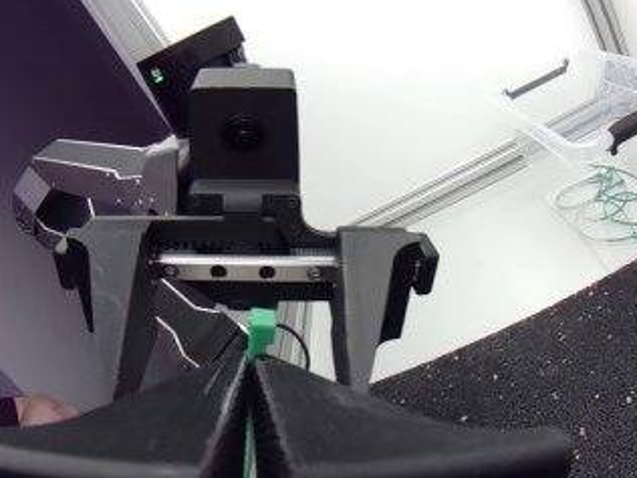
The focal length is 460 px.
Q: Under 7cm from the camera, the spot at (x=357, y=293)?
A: No.
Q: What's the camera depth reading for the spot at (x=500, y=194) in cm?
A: 71.4
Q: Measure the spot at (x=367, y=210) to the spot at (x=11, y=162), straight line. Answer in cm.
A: 146.7
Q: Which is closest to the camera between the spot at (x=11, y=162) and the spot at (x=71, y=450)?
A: spot at (x=71, y=450)
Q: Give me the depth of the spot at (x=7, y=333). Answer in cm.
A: 122.5
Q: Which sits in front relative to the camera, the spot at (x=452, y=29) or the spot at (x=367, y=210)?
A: spot at (x=452, y=29)
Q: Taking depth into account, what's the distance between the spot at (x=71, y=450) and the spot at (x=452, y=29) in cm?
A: 78.6
